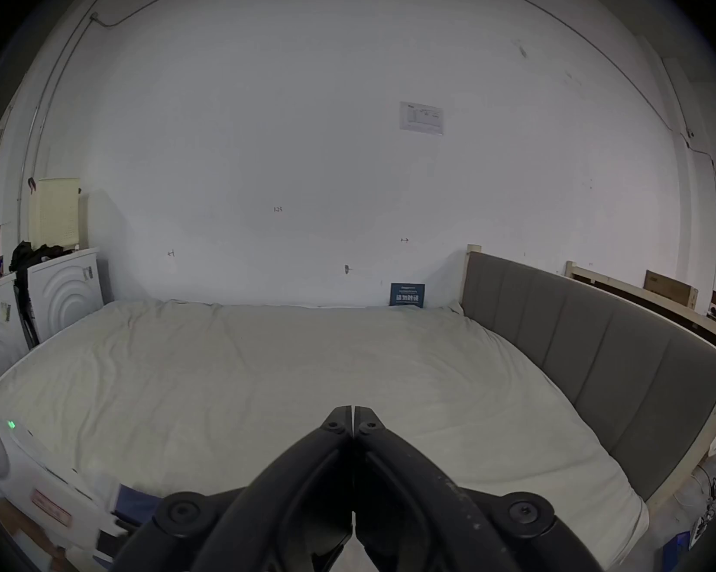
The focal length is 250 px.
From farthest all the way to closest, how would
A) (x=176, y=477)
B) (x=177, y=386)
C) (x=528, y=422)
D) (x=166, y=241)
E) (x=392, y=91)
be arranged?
(x=166, y=241) > (x=392, y=91) > (x=177, y=386) > (x=528, y=422) > (x=176, y=477)

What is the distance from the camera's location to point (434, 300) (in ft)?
4.092

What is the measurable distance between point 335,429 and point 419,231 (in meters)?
1.168

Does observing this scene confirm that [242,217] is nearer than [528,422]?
No

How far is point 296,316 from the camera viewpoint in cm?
101.1

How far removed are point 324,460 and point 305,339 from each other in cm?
76.4

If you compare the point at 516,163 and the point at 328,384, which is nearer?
the point at 328,384

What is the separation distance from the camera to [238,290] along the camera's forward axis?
1173 mm

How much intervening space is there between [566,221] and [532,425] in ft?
4.751

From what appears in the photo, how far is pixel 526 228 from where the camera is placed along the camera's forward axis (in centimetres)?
118.3

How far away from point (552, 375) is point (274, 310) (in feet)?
3.494

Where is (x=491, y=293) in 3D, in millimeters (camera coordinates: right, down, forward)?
(524, 24, 877)

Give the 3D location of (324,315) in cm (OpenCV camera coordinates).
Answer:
(-14.3, 12.4, 103.8)

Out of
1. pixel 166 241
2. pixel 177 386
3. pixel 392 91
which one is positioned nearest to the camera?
pixel 177 386

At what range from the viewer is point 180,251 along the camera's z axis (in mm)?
1104

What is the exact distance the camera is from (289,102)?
0.969 metres

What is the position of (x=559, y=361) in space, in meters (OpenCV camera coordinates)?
(0.525, 0.185, 0.477)

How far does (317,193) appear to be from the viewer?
1095mm

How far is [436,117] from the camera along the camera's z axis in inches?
40.30

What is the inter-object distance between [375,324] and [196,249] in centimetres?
99.4

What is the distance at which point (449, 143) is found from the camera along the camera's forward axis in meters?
1.060

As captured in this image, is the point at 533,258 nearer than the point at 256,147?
No

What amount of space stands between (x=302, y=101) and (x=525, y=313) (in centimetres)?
131.1
